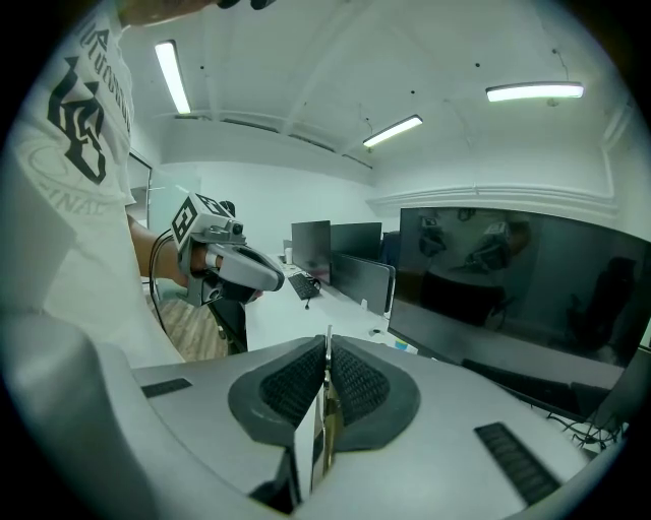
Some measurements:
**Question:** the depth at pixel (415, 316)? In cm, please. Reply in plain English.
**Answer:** The estimated depth of pixel (415, 316) from the camera is 36.5cm.

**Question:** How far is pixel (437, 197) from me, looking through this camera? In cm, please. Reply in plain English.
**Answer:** Pixel (437, 197) is at a depth of 266.3cm.

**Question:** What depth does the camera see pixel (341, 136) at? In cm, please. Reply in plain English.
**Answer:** Pixel (341, 136) lies at roughly 314.7cm from the camera.

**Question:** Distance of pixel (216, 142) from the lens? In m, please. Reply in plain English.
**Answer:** The camera is separated from pixel (216, 142) by 2.245m.

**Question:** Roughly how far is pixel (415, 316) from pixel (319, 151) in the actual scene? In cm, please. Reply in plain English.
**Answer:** distance from pixel (415, 316) to pixel (319, 151) is roughly 417.9cm

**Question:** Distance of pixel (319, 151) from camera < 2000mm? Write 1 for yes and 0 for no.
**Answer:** 0

